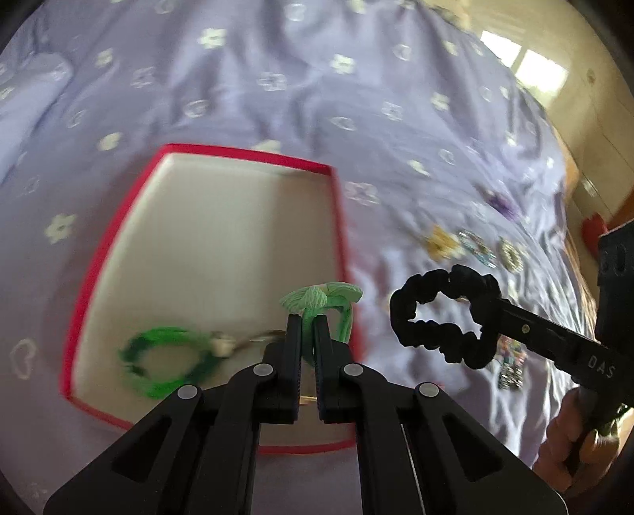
What depth would a depth sensor at the camera report for the point at (315, 454), in inches?
Answer: about 5.1 inches
Say the depth of the point at (480, 190). (in inches)
Answer: about 17.1 inches
I want to know how far the point at (204, 249) is from the camera. (in inches)
Answer: about 8.1 inches
Camera-to-point at (375, 180) range, in inches?
Answer: about 12.9 inches
I'm checking: the point at (455, 216) further than 6.1 inches from the camera? True or false?
Answer: true
What depth does the camera see the point at (322, 180) at, in inches?
Answer: about 11.6 inches
